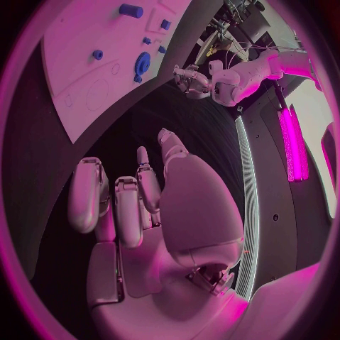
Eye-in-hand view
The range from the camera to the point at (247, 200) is 111.2 cm.
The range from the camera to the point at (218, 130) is 142.5 cm.
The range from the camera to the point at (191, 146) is 92.0 cm.
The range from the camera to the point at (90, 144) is 21.5 cm.
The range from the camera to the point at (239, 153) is 161.2 cm.
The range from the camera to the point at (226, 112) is 219.1 cm.
